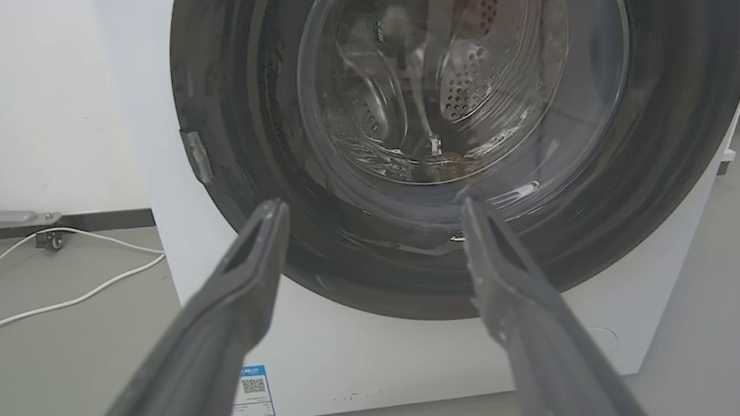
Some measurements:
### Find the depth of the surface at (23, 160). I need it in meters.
1.047 meters.

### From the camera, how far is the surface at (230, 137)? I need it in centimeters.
39.1 centimeters.

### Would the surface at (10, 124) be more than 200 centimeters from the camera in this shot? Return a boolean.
False

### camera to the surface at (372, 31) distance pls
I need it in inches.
16.4 inches.

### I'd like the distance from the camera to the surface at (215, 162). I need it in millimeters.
398 millimeters.

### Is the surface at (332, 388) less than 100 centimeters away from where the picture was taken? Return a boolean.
True

